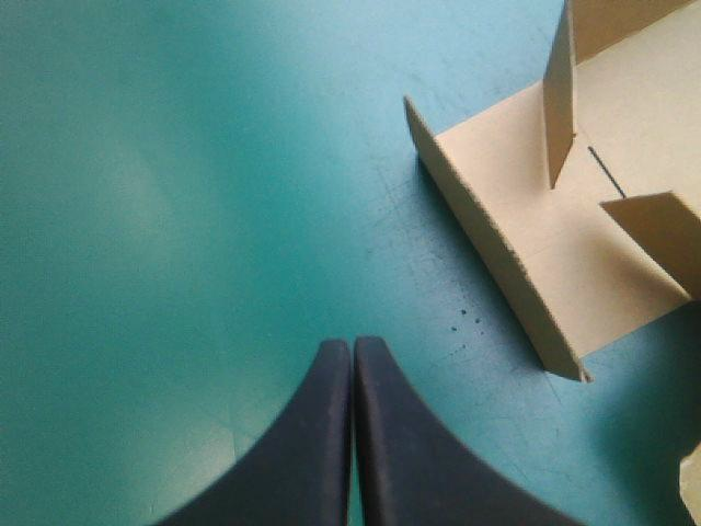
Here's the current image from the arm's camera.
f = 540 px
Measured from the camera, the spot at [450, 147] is 40 centimeters away.
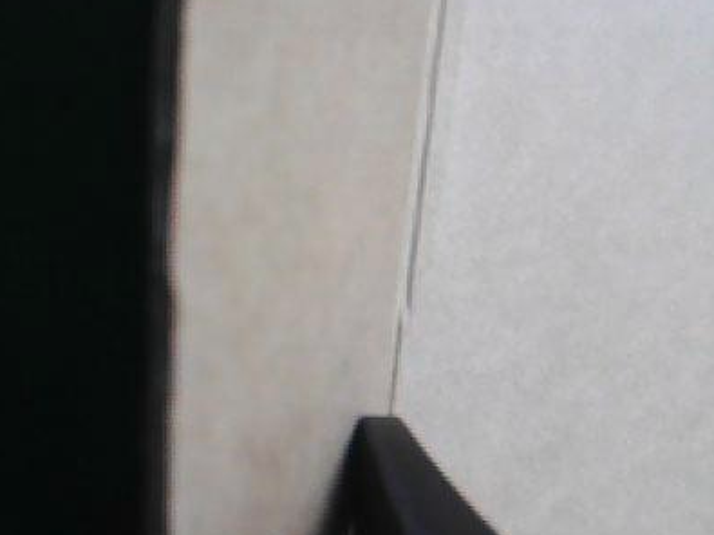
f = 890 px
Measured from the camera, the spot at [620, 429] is 21 centimeters away.
